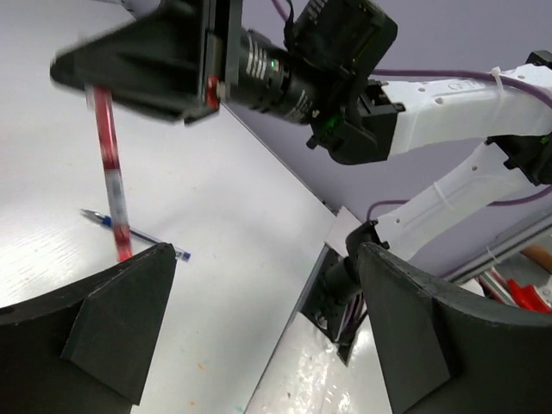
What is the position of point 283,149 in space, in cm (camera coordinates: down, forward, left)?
(-15.4, 83.7, -1.2)

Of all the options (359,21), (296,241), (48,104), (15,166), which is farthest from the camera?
(296,241)

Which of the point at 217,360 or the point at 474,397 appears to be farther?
the point at 217,360

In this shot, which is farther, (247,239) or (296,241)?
(296,241)

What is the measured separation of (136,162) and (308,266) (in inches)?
13.05

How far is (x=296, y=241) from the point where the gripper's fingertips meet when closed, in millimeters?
484

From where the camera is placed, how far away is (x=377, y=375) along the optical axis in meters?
0.54

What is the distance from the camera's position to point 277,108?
284mm

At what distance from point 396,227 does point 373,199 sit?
33.2cm

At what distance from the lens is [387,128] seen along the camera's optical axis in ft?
1.02

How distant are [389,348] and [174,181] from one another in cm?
46.4

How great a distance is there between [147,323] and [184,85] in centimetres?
16.2

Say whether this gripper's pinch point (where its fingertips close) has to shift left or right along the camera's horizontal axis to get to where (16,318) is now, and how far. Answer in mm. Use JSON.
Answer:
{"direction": "left", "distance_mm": 47}

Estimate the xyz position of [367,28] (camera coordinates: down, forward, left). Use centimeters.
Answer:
(-13.5, 24.5, -6.6)

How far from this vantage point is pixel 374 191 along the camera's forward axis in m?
0.81

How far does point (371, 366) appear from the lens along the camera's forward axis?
545mm

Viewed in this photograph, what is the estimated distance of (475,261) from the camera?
76.7 centimetres

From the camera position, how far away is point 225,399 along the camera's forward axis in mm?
358

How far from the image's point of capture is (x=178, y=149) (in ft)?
1.89

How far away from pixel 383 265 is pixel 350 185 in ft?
2.36

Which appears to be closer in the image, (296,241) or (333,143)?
(333,143)

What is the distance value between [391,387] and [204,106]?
19.0 cm

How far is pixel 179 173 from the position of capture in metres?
0.54

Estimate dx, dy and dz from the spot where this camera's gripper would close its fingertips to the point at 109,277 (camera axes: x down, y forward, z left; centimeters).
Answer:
(0.3, -4.8, 4.5)

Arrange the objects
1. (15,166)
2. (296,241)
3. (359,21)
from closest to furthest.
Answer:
(359,21)
(15,166)
(296,241)

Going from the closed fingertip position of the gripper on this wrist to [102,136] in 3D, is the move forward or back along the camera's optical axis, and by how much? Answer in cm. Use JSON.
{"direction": "forward", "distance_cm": 5.1}

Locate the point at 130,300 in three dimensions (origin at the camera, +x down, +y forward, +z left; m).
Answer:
(0.028, 0.107, 0.047)
